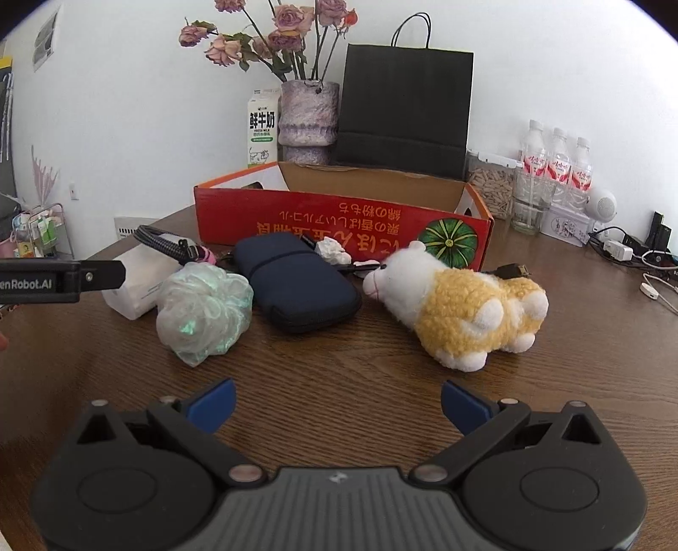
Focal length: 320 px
### How far off is the brown wooden table at 339,382 from whoever took this picture?
Approx. 18.1cm.

### How far off is pixel 408,253 from whoever took this picture?
Approx. 22.9cm.

### How far off is pixel 220,103 from whoever took this picture?
Approx. 67.6cm.

### How far off is the red cardboard box at 339,225 from whoever took this picture?
Approx. 29.4cm.

### How far off is pixel 588,199 from whoever took this picture?
Approx. 49.6cm.

### How far off is pixel 559,194 from whoever took this picture?
Approx. 51.3cm.

